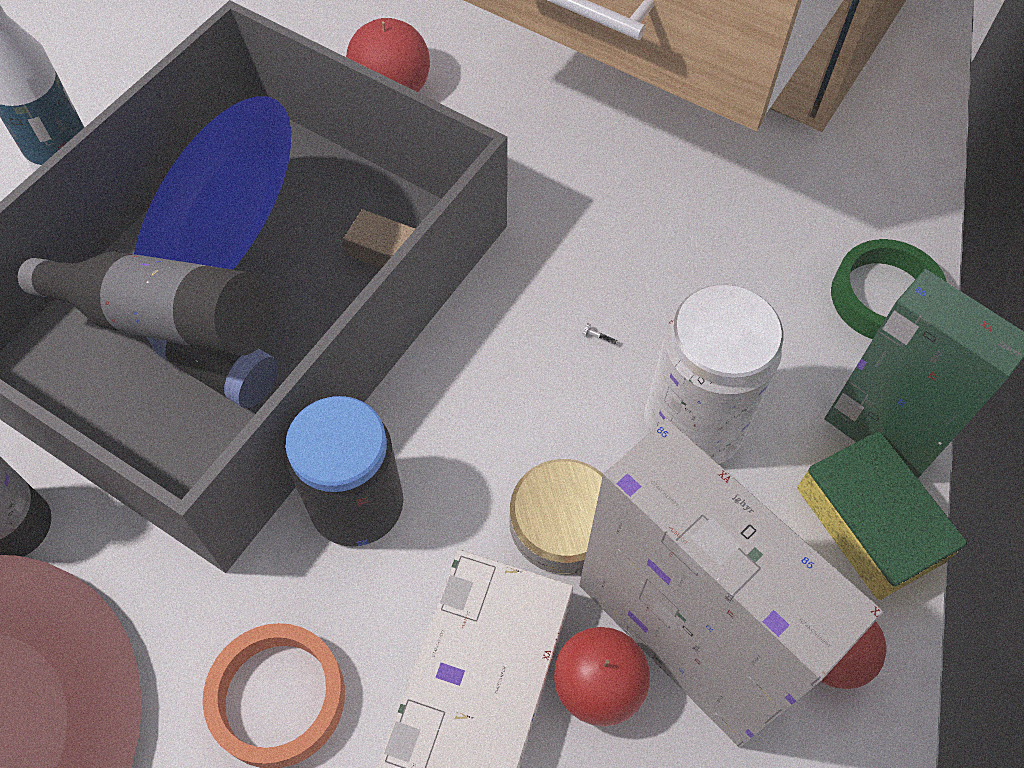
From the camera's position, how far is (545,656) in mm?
709

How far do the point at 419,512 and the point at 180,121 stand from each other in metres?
0.431

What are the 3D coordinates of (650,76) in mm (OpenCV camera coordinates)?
(108, -240, 784)

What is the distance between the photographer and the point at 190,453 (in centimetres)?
82.1

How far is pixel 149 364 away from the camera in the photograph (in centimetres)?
86.2

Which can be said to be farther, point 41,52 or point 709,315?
point 41,52

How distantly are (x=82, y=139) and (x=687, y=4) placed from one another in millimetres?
498

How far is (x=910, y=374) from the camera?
0.729 meters

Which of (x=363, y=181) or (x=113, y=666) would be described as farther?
(x=363, y=181)

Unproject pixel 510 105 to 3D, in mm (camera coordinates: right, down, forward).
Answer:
(-2, -281, 1014)

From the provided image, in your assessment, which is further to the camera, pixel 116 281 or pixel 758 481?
pixel 758 481

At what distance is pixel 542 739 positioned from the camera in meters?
0.718

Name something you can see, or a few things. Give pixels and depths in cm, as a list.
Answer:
- box [716, 584]: 56.0 cm
- bottle [161, 299]: 71.4 cm

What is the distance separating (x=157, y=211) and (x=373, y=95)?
0.219 m

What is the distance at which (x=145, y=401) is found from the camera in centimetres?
84.4

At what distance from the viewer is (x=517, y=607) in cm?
72.6

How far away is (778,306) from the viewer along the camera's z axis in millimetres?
899

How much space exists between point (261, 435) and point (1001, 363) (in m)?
0.506
